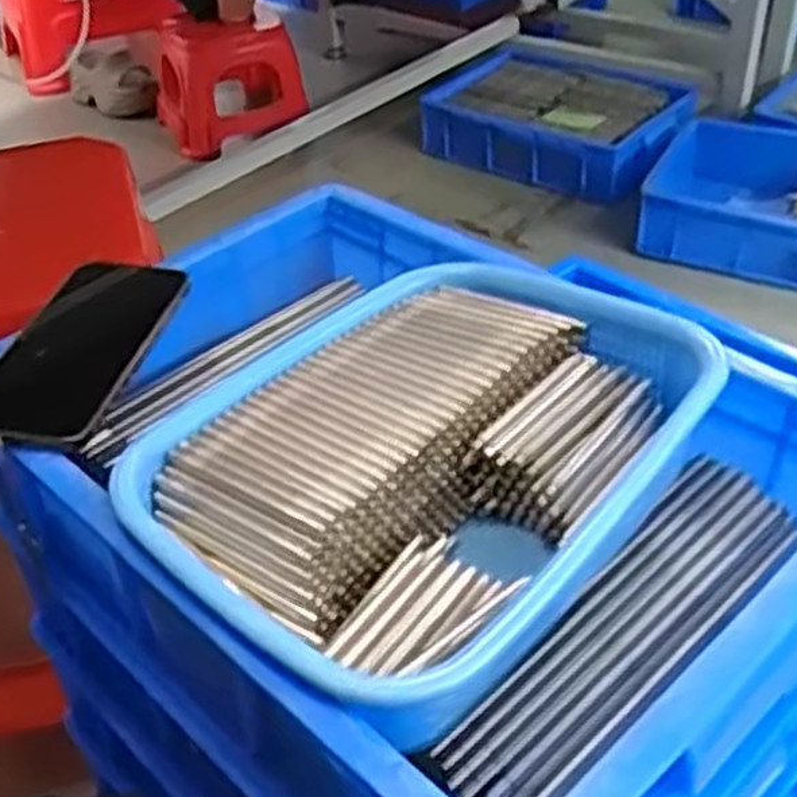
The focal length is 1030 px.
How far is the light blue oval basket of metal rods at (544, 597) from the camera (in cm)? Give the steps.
Endpoints: (615, 296), (289, 671)
Actual size ≈ 25.0 cm
Size in pixels = √((615 − 289)² + (671 − 296)²) = 497 px
Distance from the camera = focal length × actual size ÷ size in pixels = 1030 × 25.0 ÷ 497 = 51.8 cm
